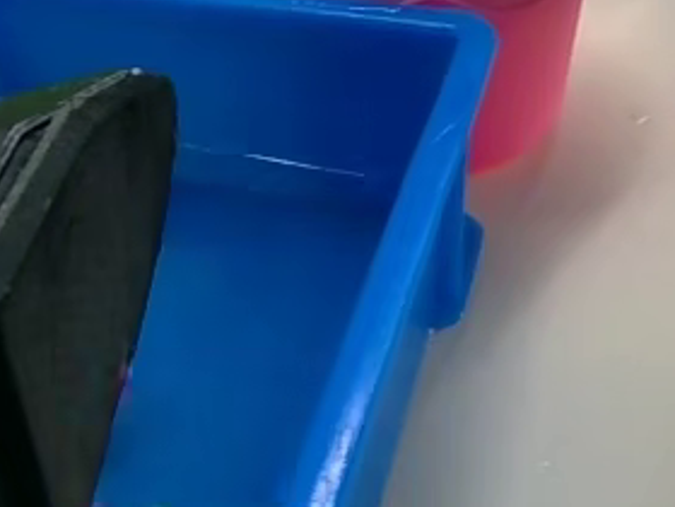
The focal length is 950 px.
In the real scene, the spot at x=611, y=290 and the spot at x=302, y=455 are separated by 146 mm, point to point.
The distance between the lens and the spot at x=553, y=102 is 311 mm.
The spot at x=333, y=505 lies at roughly 153 mm from the camera.
